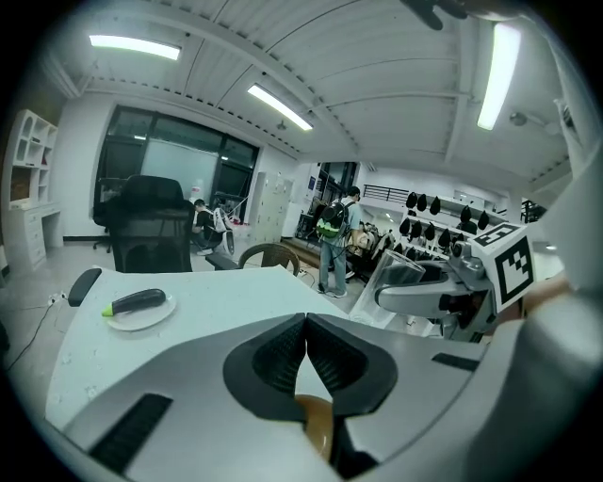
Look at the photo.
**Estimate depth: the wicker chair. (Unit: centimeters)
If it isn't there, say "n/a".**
Roughly 136.6 centimeters

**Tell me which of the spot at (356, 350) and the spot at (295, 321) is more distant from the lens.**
The spot at (295, 321)

